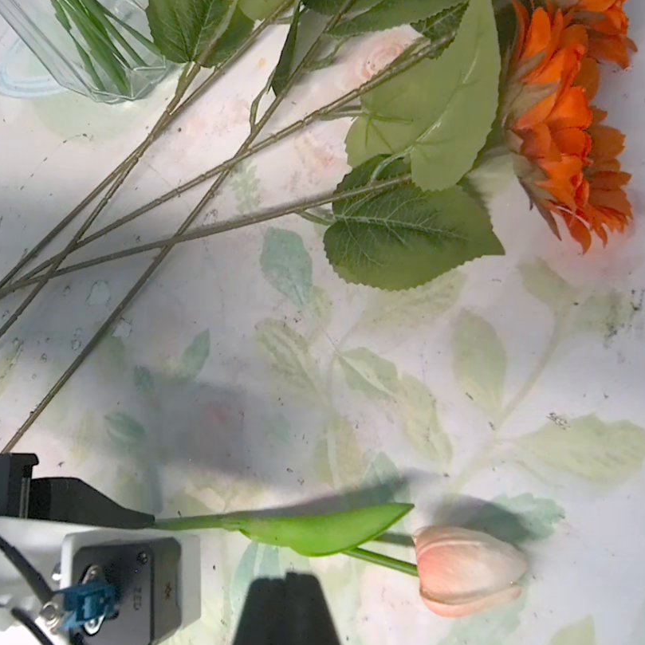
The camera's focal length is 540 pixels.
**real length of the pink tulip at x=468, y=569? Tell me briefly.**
The overall length of the pink tulip at x=468, y=569 works out to 4.9 centimetres.

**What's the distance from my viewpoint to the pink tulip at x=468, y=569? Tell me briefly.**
The distance from the camera to the pink tulip at x=468, y=569 is 23.0 centimetres.

